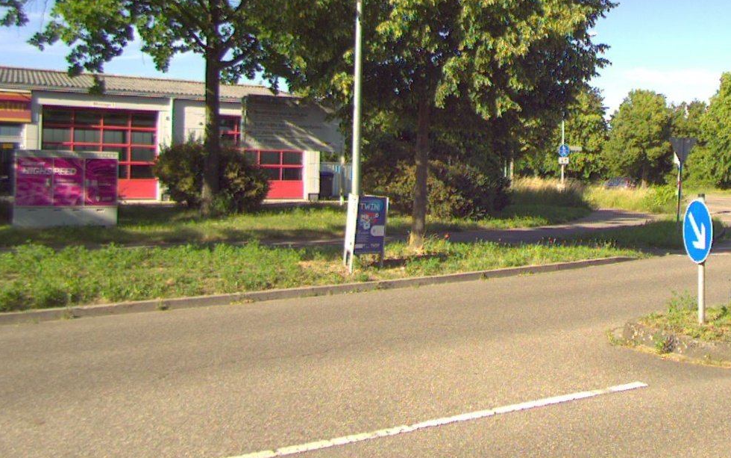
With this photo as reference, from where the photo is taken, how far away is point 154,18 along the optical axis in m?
17.3

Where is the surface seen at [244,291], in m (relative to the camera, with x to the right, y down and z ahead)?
(-1.56, 0.78, 10.31)

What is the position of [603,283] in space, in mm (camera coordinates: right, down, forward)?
(3521, 797, 10552)

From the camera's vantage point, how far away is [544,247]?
1430 centimetres

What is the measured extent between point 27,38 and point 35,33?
0.23m

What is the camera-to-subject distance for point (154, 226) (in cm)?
1769

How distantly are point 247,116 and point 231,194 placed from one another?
312 centimetres

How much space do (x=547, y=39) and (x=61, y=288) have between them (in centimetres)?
827

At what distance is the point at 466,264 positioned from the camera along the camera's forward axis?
12381mm

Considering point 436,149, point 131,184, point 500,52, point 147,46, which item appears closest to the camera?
point 500,52

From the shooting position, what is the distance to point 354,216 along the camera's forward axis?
11.8 m

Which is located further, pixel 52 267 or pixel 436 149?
pixel 436 149

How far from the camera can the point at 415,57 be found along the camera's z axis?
44.8 feet

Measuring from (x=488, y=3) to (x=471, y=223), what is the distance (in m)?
10.2

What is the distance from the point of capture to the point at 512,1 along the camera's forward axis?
40.9 ft

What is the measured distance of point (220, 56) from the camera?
789 inches

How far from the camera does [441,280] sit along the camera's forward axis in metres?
11.2

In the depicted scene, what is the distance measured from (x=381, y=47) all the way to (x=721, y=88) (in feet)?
210

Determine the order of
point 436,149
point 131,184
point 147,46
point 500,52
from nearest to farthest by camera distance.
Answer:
point 500,52 < point 147,46 < point 436,149 < point 131,184

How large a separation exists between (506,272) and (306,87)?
487 cm

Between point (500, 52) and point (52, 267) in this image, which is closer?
point (52, 267)

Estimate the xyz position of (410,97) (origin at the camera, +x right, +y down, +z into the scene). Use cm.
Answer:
(84, -234, 1356)

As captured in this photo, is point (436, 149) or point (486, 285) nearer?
point (486, 285)
